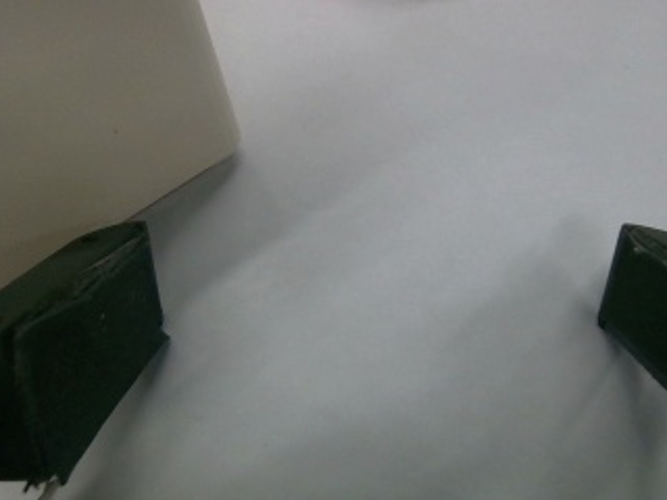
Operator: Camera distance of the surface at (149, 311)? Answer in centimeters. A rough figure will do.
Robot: around 8 cm
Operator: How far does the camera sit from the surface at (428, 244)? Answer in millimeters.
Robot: around 102 mm
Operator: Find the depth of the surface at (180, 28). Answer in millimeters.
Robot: around 80 mm
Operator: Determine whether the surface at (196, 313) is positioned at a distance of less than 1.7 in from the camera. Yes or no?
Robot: no
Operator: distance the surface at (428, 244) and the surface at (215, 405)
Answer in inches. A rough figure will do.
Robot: around 2 in
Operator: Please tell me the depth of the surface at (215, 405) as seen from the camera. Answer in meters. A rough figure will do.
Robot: around 0.09 m
